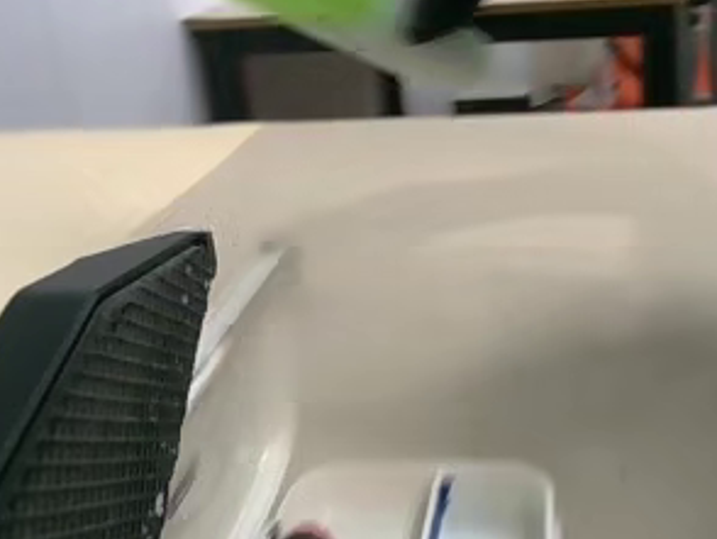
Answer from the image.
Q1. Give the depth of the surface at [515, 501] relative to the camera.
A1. 32 cm

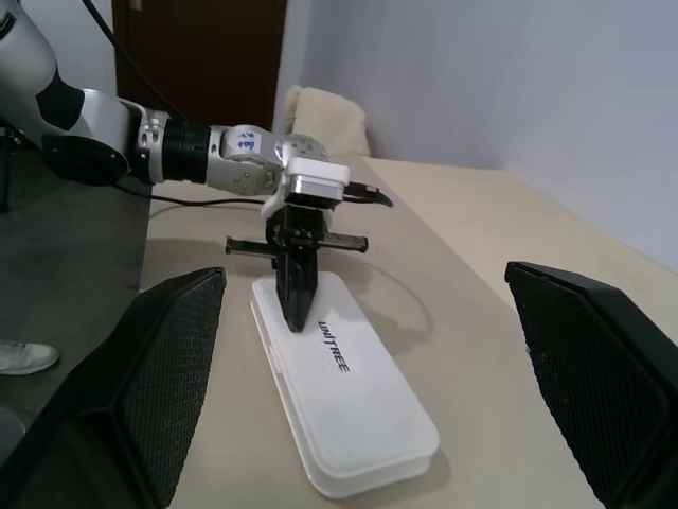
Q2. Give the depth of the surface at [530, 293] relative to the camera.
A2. 9 cm

